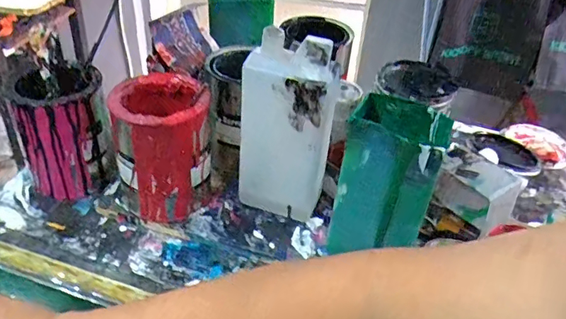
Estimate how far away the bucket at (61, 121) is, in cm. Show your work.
Opposite edges: (58, 64), (57, 199)
Physical span ≈ 17.1 cm
Span in pixels = √((58 − 57)² + (199 − 64)²) = 135 px
Focal length ≈ 480 px
Distance from the camera = focal length × physical span / span in pixels = 480 × 17.1 / 135 = 60.8 cm
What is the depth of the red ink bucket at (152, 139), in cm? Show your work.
Opposite edges: (158, 72), (158, 222)
Physical span ≈ 17.6 cm
Span in pixels = 222 − 72 = 150 px
Distance from the camera = focal length × physical span / span in pixels = 480 × 17.6 / 150 = 56.3 cm
